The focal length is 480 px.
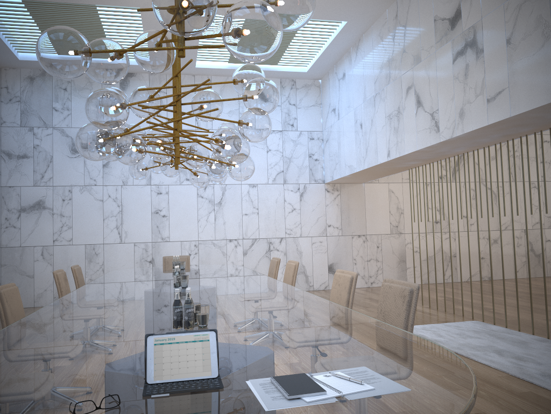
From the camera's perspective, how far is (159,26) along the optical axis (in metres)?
8.30

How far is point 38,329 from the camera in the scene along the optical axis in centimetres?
271

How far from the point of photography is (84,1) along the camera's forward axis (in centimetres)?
734

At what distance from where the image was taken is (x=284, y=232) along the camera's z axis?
11053 mm

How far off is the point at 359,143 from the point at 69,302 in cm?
662

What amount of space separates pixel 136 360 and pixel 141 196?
885cm

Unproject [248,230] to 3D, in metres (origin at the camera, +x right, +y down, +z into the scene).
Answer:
(-0.62, 0.53, 10.88)

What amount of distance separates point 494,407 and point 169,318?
8.12 ft

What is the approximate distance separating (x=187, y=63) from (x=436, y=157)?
5398mm

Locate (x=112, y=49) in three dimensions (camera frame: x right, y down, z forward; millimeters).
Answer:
(-902, -867, 2636)

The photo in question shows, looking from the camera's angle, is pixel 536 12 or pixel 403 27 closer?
pixel 536 12

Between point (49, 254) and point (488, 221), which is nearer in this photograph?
point (488, 221)

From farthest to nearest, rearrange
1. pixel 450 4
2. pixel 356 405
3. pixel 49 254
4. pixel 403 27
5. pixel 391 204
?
pixel 391 204 → pixel 49 254 → pixel 403 27 → pixel 450 4 → pixel 356 405

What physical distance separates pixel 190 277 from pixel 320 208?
582 cm

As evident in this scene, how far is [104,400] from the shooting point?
4.54 feet

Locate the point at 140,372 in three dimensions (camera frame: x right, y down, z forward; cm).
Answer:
(-50, 61, 177)

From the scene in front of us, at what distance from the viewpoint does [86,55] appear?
2609 mm

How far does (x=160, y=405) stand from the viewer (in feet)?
4.62

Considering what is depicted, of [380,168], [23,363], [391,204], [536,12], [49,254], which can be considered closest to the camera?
[23,363]

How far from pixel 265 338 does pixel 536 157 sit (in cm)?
484

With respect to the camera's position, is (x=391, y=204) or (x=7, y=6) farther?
(x=391, y=204)

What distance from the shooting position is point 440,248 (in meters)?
11.9

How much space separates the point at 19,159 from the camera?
32.6ft
